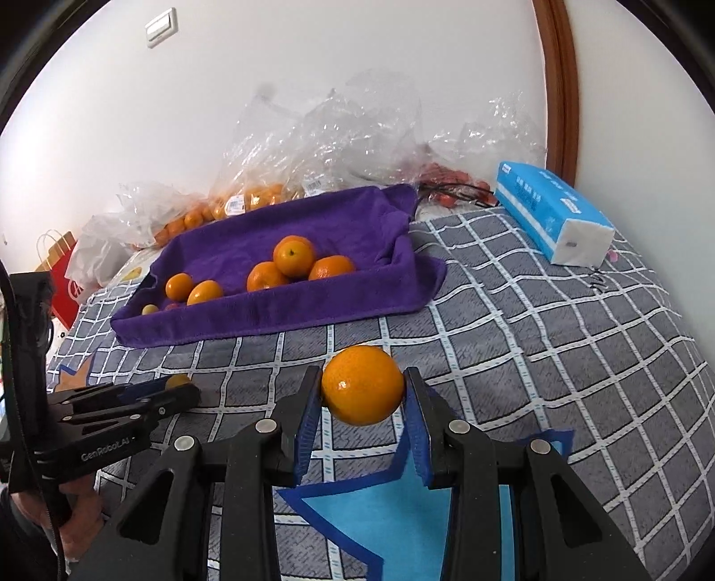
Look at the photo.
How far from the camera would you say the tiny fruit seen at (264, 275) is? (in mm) I'd say 226 millimetres.
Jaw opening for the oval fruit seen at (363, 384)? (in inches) About 1.3 inches.
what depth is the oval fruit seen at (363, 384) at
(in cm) The depth is 10.1 centimetres.
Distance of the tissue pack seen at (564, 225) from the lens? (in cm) 19.5 centimetres, roughly.
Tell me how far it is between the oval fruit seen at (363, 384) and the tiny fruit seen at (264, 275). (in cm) About 16.0 centimetres.
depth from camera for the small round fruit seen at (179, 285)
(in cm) I'd estimate 26.7 centimetres.
